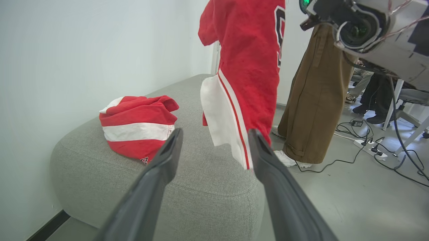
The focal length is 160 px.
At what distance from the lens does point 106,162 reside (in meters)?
0.350

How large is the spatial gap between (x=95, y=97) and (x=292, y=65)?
1.339m

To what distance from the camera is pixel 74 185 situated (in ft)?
1.208

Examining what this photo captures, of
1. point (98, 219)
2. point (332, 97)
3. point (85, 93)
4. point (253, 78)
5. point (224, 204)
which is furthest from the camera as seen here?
point (332, 97)

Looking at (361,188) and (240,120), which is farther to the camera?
(361,188)

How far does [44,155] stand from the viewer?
415mm

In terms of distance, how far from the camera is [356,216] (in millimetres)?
707

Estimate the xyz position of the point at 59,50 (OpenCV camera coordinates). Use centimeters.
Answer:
(-41.2, -20.7, 38.8)

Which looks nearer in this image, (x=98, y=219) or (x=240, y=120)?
(x=240, y=120)

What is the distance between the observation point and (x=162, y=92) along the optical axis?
78.3cm

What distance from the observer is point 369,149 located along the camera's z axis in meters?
1.224

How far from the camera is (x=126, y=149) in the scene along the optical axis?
1.126 feet

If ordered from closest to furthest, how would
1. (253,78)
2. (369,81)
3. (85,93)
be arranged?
(253,78) → (85,93) → (369,81)

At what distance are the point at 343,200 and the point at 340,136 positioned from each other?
2.900 feet

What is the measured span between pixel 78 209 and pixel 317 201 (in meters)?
0.941

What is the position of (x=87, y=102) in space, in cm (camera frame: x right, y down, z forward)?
(-42.6, -8.8, 50.6)

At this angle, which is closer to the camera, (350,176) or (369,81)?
(350,176)

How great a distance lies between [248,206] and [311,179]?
0.738 metres

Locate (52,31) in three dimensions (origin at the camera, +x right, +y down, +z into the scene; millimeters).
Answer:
(-406, -241, 361)

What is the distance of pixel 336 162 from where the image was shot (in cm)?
107.0

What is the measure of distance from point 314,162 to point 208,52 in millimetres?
1090

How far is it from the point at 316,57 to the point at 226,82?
589 millimetres

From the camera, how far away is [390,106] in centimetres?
150.8
